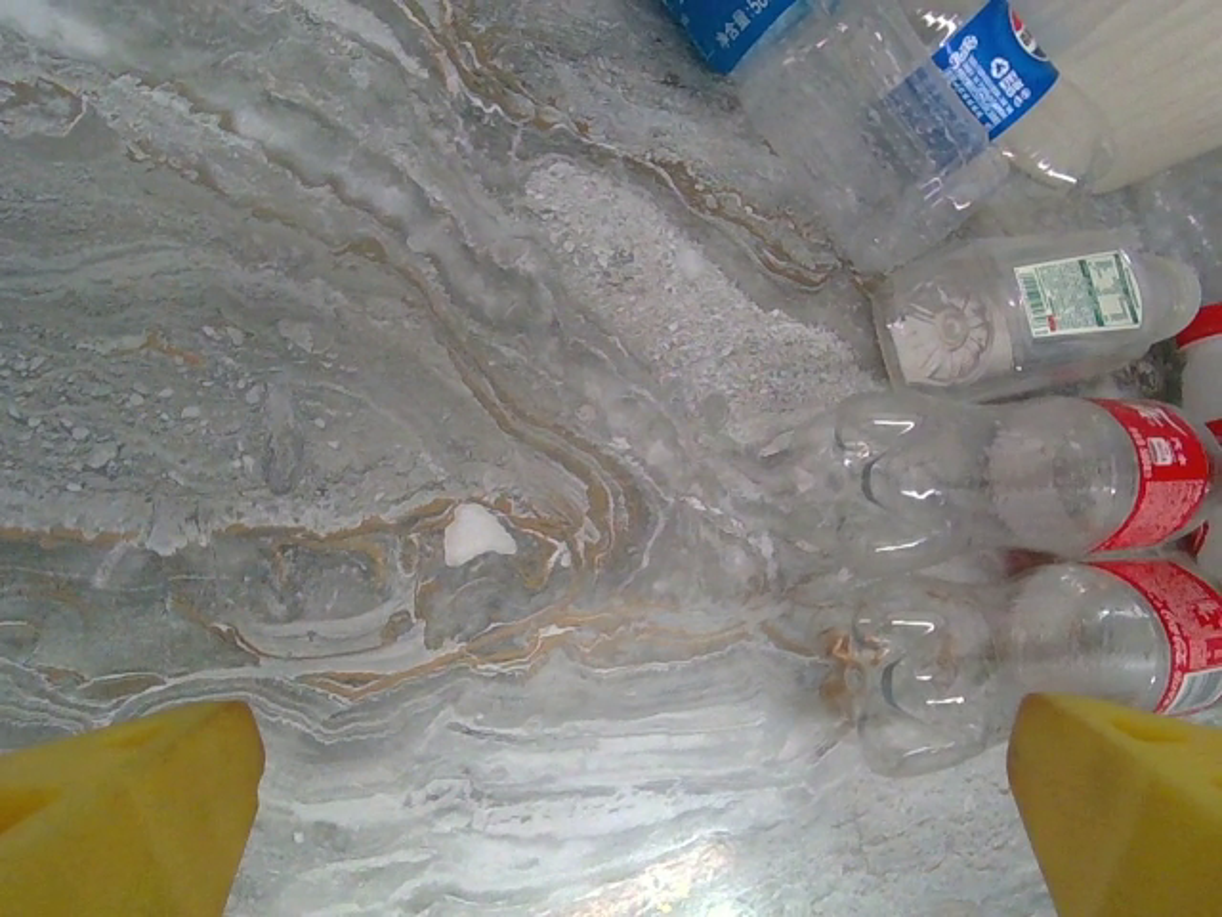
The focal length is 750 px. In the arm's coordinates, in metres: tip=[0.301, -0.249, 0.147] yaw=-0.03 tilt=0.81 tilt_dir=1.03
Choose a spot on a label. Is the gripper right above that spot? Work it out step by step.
Label: at (1173, 459)
Spot straight below the gripper: (417, 687)
Offset right in the picture ~ 0.259 m
Offset up in the picture ~ 0.078 m
Picture right, in the arm's axes = (cos(yaw), sin(yaw)) = (cos(-0.03), sin(-0.03)) = (1.000, -0.030)
Picture up, in the arm's axes = (-sin(yaw), cos(yaw)) = (0.030, 1.000)
Move = offset right * picture right + offset up * picture up = 0.259 * (1.000, -0.030) + 0.078 * (0.030, 1.000) = (0.261, 0.070) m
Goal = tip + move = (0.301, -0.249) + (0.261, 0.070) = (0.562, -0.179) m
Length of the move = sqrt(0.261**2 + 0.070**2) = 0.270 m
Lined up (within 0.02 m)? 0.270 >= 0.02, so no
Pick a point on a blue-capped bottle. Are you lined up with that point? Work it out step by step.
Blue-capped bottle: at (902, 106)
Spot straight below the gripper: (417, 687)
Offset right in the picture ~ 0.159 m
Offset up in the picture ~ 0.210 m
Picture right, in the arm's axes = (cos(yaw), sin(yaw)) = (cos(-0.03), sin(-0.03)) = (1.000, -0.030)
Picture up, in the arm's axes = (-sin(yaw), cos(yaw)) = (0.030, 1.000)
Move = offset right * picture right + offset up * picture up = 0.159 * (1.000, -0.030) + 0.210 * (0.030, 1.000) = (0.165, 0.205) m
Goal = tip + move = (0.301, -0.249) + (0.165, 0.205) = (0.466, -0.044) m
Length of the move = sqrt(0.165**2 + 0.205**2) = 0.263 m
Lined up (within 0.02 m)? 0.263 >= 0.02, so no
